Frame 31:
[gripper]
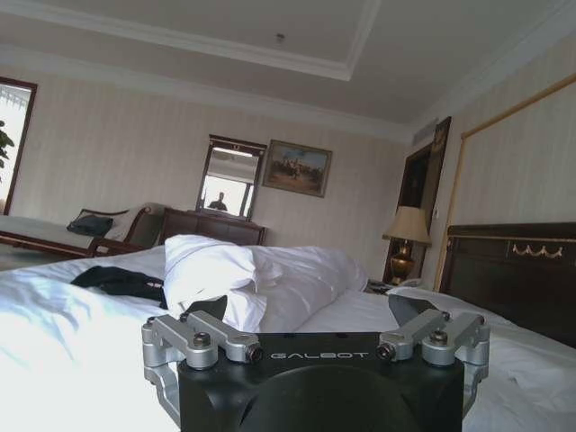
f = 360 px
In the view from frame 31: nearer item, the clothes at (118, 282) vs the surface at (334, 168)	The clothes at (118, 282)
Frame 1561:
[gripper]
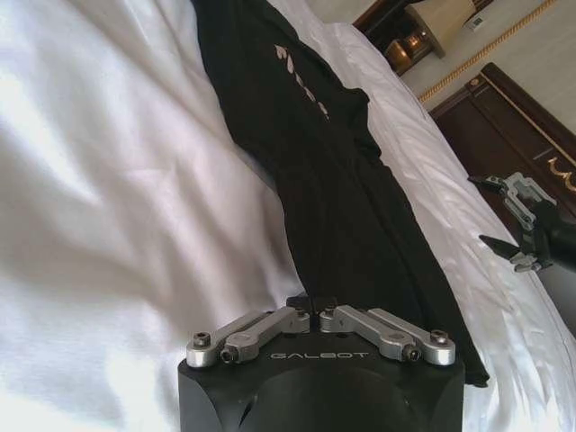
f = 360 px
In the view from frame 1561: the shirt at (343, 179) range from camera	0.4m
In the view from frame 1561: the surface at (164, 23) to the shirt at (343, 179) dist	0.2m
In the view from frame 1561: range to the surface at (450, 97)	2.3m
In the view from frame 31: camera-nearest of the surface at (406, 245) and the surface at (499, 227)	The surface at (499, 227)
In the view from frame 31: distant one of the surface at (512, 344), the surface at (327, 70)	The surface at (327, 70)
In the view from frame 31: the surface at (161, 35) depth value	3.5m
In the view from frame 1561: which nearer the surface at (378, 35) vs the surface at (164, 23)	The surface at (164, 23)
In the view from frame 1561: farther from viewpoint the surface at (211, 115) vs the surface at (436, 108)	The surface at (436, 108)
